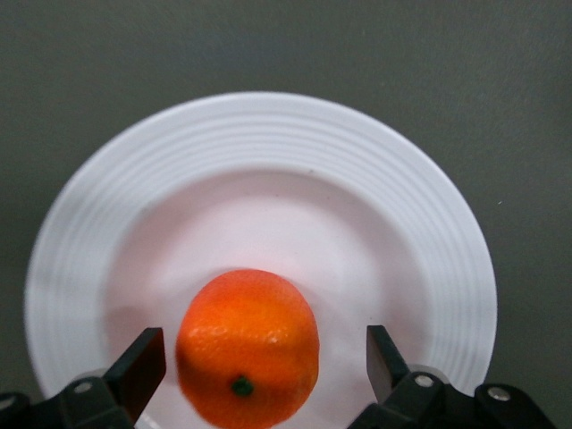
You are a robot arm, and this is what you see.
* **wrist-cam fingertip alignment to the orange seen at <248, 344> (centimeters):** 0.5 to the left, 1.5 up
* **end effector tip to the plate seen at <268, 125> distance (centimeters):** 10.4
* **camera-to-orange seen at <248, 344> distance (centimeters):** 13.6
